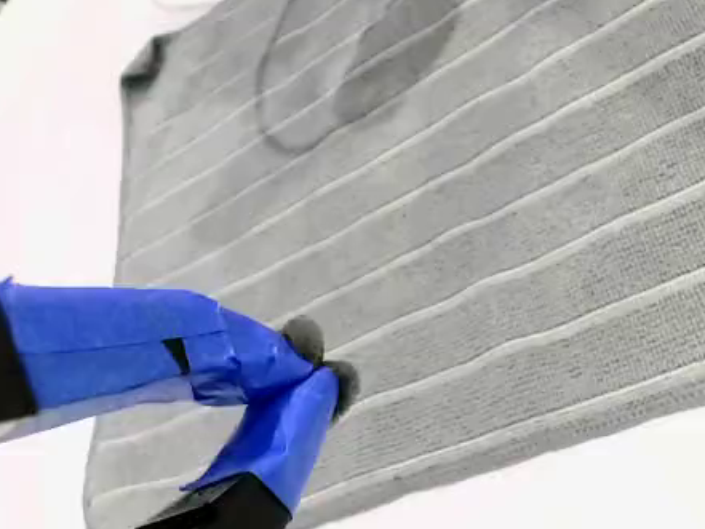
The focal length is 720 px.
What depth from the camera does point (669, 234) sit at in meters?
0.201

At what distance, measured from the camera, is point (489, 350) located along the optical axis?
0.219 m

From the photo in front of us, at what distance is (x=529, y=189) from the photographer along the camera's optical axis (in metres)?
0.233

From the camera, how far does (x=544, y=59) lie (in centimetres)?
24.8

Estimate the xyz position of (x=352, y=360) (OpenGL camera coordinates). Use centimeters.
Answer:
(0.0, -3.3, -24.8)

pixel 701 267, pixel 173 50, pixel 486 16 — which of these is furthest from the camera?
pixel 173 50

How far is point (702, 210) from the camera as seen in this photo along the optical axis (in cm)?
19.8

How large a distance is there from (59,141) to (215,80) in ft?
0.415

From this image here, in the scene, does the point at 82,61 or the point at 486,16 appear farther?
the point at 82,61

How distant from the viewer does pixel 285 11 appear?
349mm

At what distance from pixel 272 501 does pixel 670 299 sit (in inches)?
5.37

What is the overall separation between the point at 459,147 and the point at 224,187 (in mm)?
119

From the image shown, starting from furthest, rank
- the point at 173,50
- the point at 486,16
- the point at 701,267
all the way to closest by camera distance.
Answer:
1. the point at 173,50
2. the point at 486,16
3. the point at 701,267

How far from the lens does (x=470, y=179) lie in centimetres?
24.8

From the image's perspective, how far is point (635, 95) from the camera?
8.78 inches

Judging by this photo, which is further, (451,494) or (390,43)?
(390,43)

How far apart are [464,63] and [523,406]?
0.433ft

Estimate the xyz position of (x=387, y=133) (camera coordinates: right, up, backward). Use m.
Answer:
(0.014, 0.050, -0.279)

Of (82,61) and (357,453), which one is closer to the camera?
(357,453)

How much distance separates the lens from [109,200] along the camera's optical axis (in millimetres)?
381

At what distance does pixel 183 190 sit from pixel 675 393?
0.239 meters

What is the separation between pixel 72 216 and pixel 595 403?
0.302m

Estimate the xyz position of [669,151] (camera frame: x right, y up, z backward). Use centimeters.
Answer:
(9.2, 3.3, -21.0)
